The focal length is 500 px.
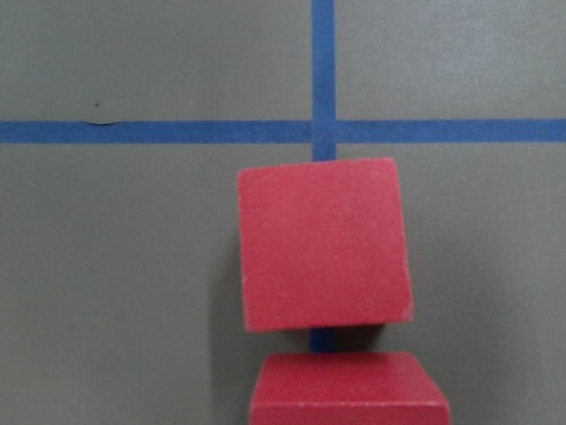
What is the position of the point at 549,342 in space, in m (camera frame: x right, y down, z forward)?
(0.101, 0.050, 0.189)

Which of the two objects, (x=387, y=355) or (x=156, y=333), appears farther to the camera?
(x=156, y=333)

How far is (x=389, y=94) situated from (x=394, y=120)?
1.2cm

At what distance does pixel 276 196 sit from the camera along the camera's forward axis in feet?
0.514

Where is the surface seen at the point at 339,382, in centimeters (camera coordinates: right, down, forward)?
(1.6, 4.8, 14.2)

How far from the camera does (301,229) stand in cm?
15.4

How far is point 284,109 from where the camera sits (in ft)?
0.695

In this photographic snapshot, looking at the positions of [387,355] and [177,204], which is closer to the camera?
[387,355]

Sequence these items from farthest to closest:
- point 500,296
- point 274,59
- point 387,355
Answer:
point 274,59, point 500,296, point 387,355

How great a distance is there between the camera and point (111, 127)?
8.58 inches

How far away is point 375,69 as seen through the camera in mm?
211

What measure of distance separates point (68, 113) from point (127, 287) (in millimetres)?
81

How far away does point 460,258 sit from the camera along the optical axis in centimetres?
19.7

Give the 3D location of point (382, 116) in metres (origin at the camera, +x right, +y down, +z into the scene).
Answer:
(0.042, -0.040, 0.207)

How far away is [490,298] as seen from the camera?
193 millimetres

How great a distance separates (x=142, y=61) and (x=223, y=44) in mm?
36

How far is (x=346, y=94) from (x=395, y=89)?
0.069 ft

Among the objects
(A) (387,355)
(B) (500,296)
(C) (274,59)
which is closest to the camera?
(A) (387,355)

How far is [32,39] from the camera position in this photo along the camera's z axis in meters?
0.228

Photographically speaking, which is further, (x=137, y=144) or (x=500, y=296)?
(x=137, y=144)

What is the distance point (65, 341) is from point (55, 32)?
0.446ft

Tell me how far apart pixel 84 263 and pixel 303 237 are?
4.15 inches

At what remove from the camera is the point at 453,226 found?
198 millimetres
